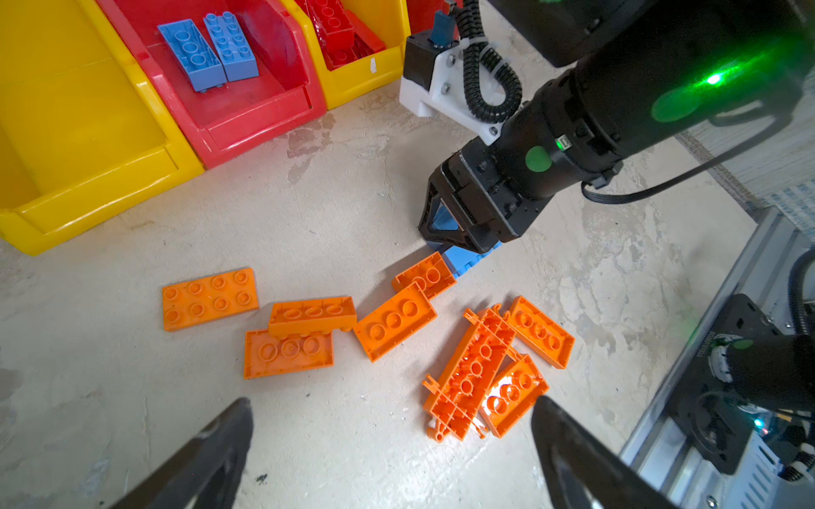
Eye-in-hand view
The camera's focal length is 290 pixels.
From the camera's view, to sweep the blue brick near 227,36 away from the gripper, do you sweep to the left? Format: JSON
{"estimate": "yes"}

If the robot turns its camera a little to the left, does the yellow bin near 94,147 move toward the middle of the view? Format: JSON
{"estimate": "yes"}

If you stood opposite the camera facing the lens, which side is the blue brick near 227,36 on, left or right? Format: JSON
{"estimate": "right"}

